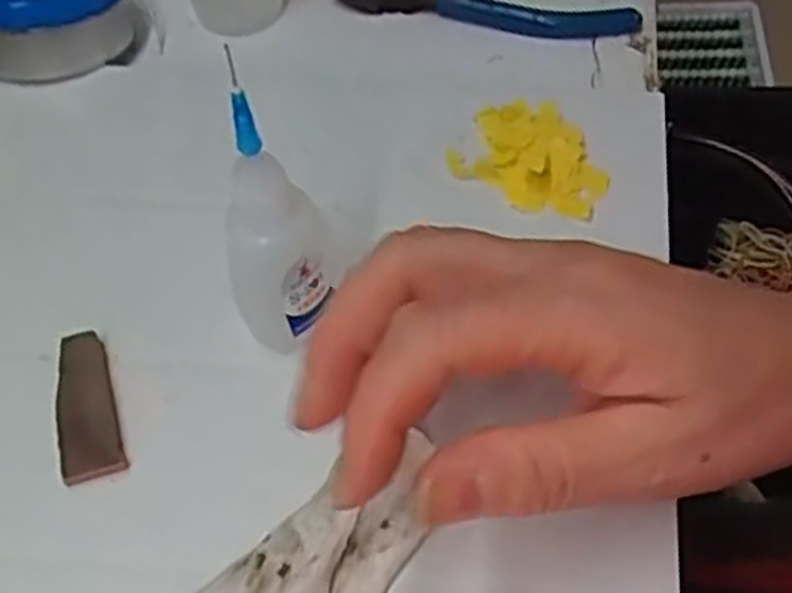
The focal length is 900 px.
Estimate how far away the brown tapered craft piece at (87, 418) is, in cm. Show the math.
Edges: (68, 336), (97, 479)
Physical size: about 4.4 cm
Apparent size = sqrt((97 - 68)^2 + (479 - 336)^2) = 146 px
Depth = focal length * physical size / apparent size = 900 * 4.4 / 146 = 27.1 cm
